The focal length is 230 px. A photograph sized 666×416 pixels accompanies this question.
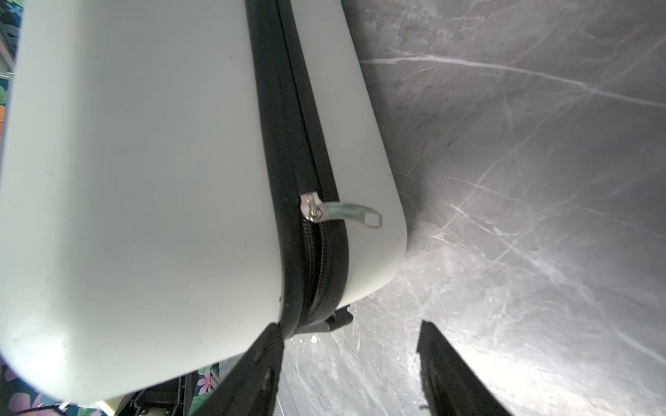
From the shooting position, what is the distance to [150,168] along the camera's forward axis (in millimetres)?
88

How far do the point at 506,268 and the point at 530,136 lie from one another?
0.269 feet

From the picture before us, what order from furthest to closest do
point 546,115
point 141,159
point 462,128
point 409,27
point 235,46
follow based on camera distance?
point 409,27 → point 462,128 → point 546,115 → point 235,46 → point 141,159

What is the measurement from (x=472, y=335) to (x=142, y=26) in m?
0.25

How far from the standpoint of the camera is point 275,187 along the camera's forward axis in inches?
4.55

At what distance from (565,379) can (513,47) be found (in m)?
0.20

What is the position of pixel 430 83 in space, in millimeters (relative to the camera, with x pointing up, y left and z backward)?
(95, -70, -202)

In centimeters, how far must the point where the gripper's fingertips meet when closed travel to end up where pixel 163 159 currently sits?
9.7

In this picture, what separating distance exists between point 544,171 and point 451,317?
11.6 cm

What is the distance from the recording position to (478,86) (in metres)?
0.17

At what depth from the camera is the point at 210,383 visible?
0.68 m

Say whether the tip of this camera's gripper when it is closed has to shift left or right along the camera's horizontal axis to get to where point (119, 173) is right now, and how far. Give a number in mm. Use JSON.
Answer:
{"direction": "left", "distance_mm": 81}

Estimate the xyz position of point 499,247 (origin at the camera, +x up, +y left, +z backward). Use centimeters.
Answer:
(-3.0, -10.3, -16.0)

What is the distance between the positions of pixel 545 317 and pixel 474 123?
5.03 inches

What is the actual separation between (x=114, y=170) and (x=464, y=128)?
7.94 inches

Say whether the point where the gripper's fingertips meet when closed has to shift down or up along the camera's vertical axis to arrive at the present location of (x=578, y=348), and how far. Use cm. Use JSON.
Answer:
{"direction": "down", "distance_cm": 2.8}

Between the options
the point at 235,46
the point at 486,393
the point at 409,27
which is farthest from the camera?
the point at 409,27

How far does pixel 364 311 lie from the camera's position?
0.25m

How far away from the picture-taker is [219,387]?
0.06 m

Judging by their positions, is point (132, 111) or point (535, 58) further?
point (535, 58)

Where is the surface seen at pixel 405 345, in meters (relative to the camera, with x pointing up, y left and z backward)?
(-0.123, -0.051, -0.212)

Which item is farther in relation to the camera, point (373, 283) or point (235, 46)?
point (373, 283)

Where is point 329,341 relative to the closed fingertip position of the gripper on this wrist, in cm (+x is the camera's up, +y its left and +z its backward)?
(-11.4, 2.2, -19.6)

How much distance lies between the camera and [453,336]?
181 millimetres

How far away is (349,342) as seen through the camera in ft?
0.87

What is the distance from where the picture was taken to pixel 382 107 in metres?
0.24
